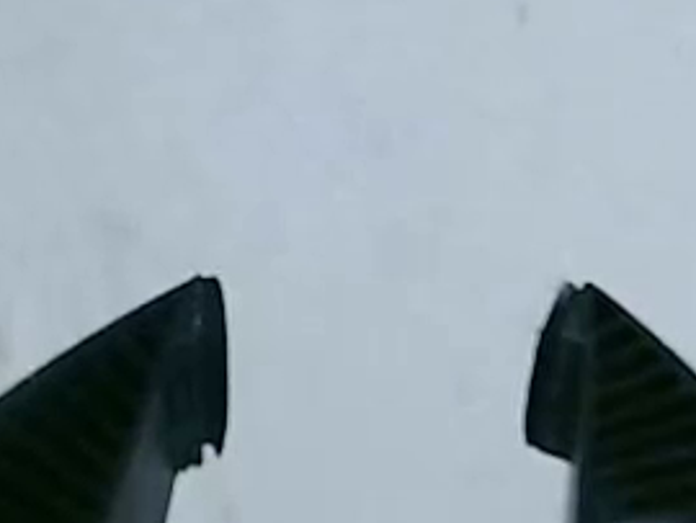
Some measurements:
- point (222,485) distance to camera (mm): 273
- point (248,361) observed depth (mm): 287
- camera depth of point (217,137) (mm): 314
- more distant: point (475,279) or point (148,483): point (475,279)
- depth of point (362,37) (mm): 333
